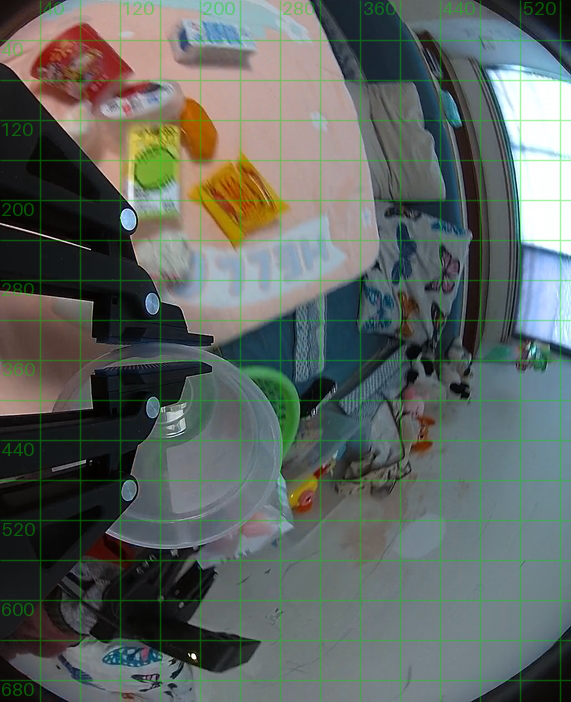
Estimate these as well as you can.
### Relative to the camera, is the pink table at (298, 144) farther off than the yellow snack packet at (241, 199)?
yes

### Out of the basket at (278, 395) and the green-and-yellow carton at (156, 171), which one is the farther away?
The basket is farther.

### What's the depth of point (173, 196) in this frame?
Somewhere near 20.8 cm.

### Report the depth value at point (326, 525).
Its depth is about 78.7 cm.

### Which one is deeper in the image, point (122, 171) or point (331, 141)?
Point (331, 141).

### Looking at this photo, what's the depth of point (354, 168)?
41.6 cm.

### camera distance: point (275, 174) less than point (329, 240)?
yes

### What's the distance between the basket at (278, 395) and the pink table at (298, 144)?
Close to 40.1 cm.

